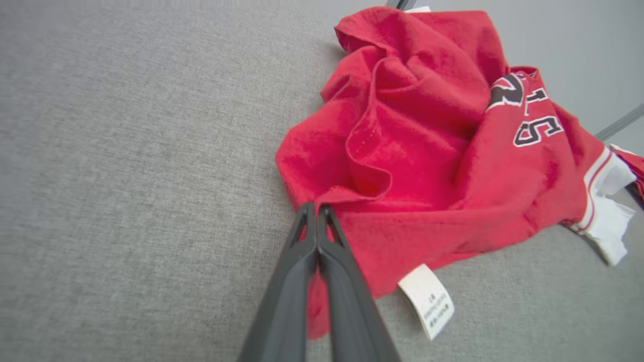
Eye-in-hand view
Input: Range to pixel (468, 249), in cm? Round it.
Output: 16 cm
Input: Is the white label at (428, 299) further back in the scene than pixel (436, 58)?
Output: No
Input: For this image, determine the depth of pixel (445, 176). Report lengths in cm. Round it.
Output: 16 cm
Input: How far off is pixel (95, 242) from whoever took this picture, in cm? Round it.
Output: 10 cm
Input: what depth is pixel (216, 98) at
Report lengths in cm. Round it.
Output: 15 cm
